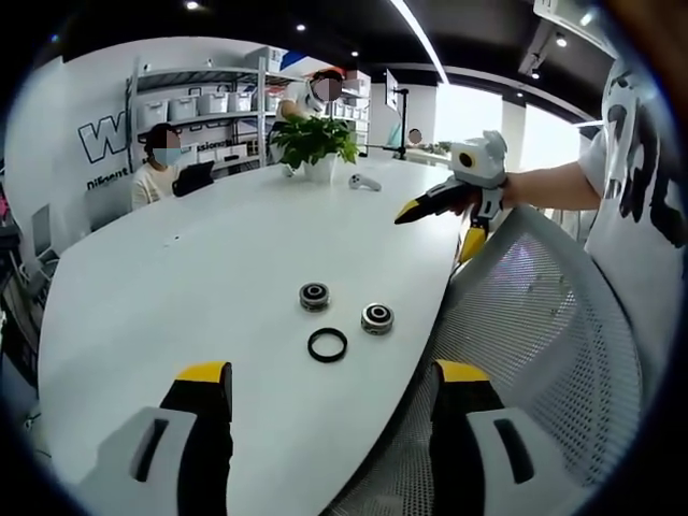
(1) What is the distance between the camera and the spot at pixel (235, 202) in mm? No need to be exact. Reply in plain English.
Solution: Roughly 697 mm.
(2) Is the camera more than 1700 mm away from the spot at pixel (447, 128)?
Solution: Yes.
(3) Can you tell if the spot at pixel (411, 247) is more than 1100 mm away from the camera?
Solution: No.
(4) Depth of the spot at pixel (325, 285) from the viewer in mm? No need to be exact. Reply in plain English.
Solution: About 323 mm.
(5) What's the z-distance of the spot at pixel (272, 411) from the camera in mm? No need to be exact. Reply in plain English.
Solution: It's about 183 mm away.
